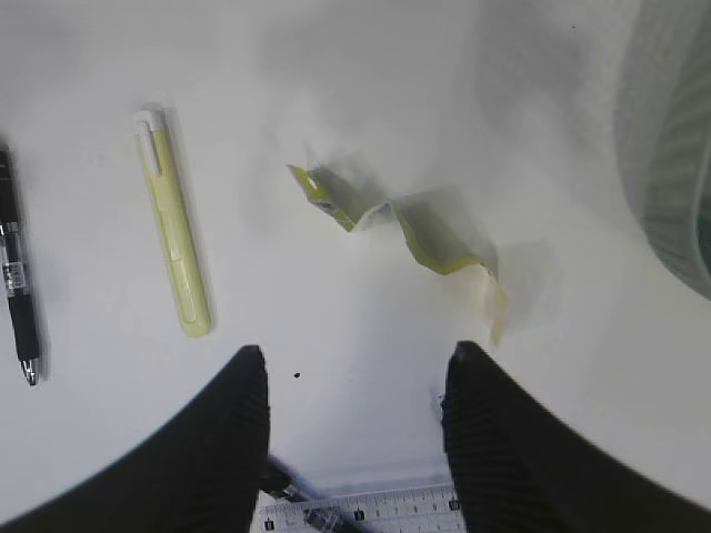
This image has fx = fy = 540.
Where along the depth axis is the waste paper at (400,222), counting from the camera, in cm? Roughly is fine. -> 28 cm.
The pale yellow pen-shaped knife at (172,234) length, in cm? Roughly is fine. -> 13 cm.
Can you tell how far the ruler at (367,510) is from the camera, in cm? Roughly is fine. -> 29 cm.
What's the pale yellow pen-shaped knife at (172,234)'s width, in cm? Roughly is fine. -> 2 cm.
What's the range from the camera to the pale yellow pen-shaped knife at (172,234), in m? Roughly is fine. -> 0.31 m.
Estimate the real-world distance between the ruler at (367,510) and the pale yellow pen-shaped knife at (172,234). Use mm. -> 183 mm.
